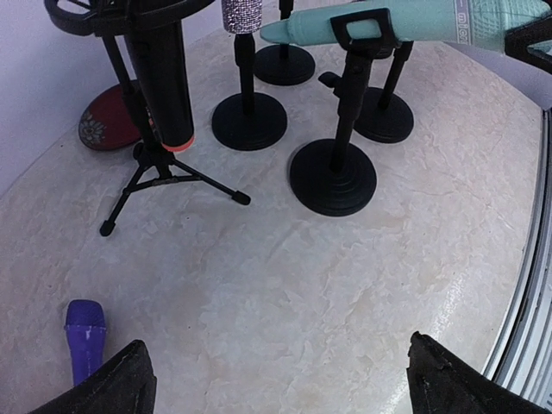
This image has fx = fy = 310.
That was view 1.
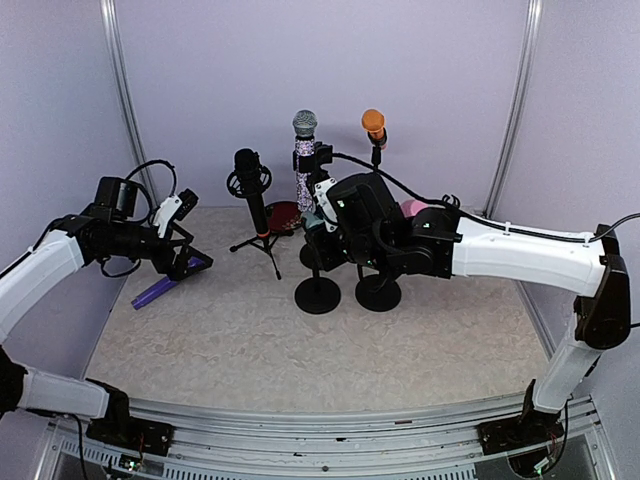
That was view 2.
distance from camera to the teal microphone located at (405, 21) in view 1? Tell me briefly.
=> Roughly 167 millimeters.
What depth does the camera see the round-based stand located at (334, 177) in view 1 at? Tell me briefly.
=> 371 millimeters.
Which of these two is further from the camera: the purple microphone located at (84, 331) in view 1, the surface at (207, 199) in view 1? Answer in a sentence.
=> The surface at (207, 199) in view 1 lies farther out.
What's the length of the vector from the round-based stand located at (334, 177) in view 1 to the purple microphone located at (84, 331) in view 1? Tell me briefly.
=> Just about 335 millimeters.
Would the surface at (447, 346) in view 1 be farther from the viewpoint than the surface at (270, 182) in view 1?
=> no
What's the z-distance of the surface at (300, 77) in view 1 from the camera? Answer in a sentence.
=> Its depth is about 476 millimeters.
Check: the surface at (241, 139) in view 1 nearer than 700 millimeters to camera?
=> yes
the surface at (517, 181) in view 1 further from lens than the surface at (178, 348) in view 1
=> yes
